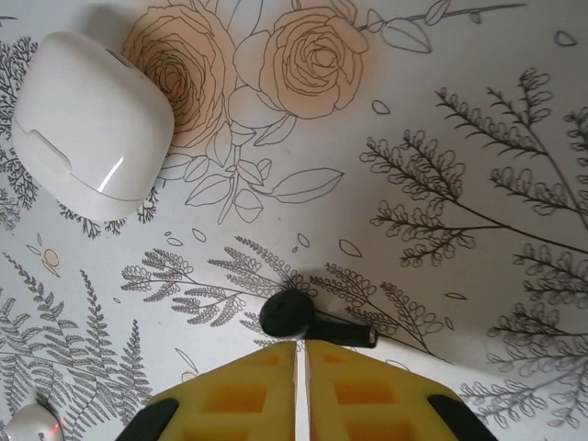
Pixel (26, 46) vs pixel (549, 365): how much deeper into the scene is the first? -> Approx. 3.0 centimeters.
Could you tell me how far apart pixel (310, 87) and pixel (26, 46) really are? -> Approx. 10.0 centimeters.
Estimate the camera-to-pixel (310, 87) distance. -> Approx. 9.0 centimeters.
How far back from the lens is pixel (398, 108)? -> Approx. 8.5 centimeters.
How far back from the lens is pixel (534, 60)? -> Approx. 7.3 centimeters.
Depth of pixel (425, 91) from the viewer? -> Approx. 8.2 centimeters.
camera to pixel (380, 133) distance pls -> Approx. 8.7 centimeters.
